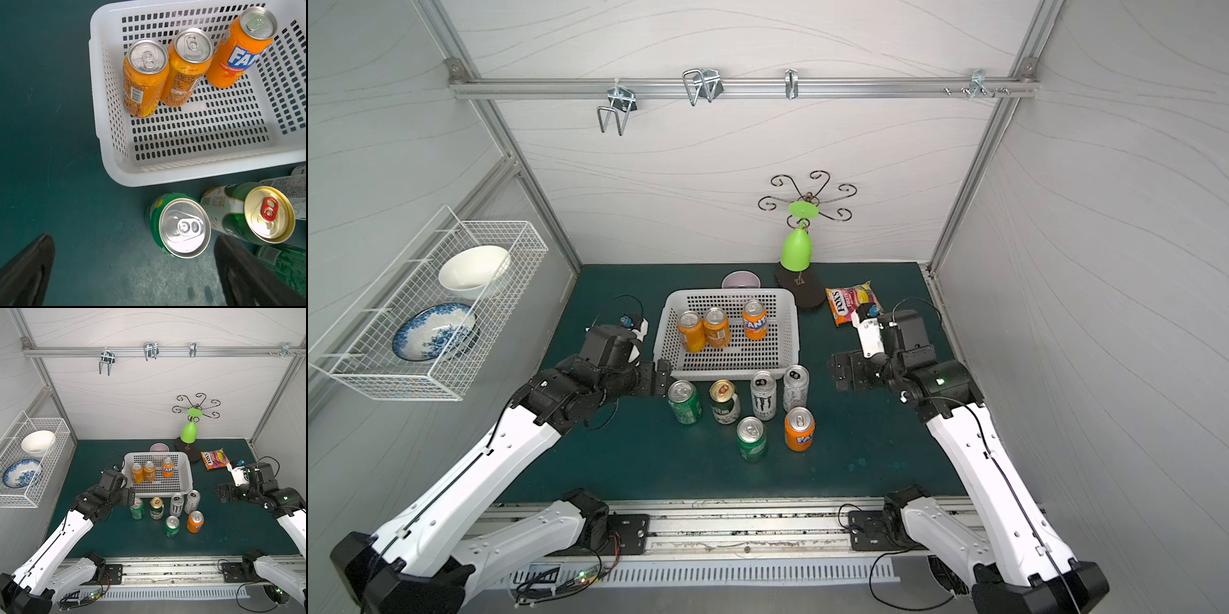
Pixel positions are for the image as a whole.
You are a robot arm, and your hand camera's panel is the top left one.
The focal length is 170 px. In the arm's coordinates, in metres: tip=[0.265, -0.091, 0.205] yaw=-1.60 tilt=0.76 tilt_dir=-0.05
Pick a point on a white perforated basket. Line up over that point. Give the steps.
White perforated basket: at (236, 168)
Going straight down, the gripper lands at: (132, 217)
Gap right in the picture ≈ 0.123 m
Gap up in the picture ≈ 0.058 m
Picture right, in the arm's axes = (cos(yaw), sin(yaw)) = (cos(-1.60), sin(-1.60)) = (-0.029, -1.000)
Picture up, in the arm's axes = (-sin(yaw), cos(yaw)) = (1.000, -0.029)
Move = gap right × picture right + gap up × picture up = 0.123 × (-0.029, -1.000) + 0.058 × (1.000, -0.029) = (0.054, -0.125) m
New position = tip + move = (0.265, -0.091) + (0.054, -0.125) = (0.319, -0.216) m
Distance to move = √(0.054² + (-0.125)²) = 0.136 m
Lined up to begin with (within 0.02 m)? 0.136 ≥ 0.02, so no
